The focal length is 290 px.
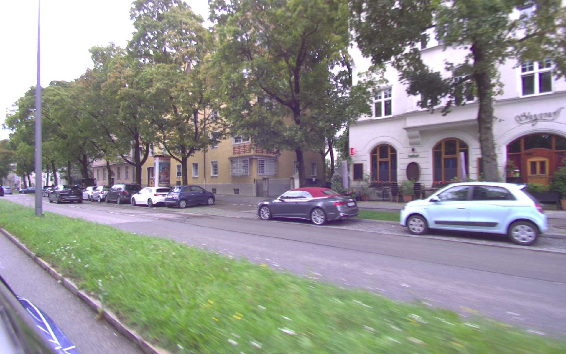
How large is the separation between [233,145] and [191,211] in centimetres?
1286

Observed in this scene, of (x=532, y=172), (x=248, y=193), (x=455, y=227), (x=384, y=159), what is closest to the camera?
(x=455, y=227)

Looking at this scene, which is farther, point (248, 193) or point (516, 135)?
point (248, 193)

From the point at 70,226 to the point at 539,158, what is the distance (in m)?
19.6

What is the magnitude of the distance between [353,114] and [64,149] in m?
39.3

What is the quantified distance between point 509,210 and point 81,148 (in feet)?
134

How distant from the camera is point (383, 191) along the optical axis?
764 inches

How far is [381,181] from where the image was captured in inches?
782

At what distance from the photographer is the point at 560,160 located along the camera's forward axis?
14.1 metres

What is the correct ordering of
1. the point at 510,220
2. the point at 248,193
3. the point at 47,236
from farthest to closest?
1. the point at 248,193
2. the point at 510,220
3. the point at 47,236

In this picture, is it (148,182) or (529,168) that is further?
(148,182)

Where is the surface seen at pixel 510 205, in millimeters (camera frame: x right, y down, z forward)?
(5905, 738, 7481)

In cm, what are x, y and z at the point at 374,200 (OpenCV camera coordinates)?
(646, 160, 1976)

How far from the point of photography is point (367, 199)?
64.9ft

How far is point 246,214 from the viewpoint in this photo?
16.0 metres

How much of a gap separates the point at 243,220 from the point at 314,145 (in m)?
4.96

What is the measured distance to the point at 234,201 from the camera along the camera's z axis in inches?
960

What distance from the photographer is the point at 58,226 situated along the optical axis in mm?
7498

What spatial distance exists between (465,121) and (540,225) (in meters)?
10.4

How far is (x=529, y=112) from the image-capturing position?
14586 millimetres

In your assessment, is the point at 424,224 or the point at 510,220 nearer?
the point at 510,220

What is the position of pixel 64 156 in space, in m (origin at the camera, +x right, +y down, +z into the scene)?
(-27.96, -2.52, 38.42)

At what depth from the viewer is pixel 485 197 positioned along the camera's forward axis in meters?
7.92
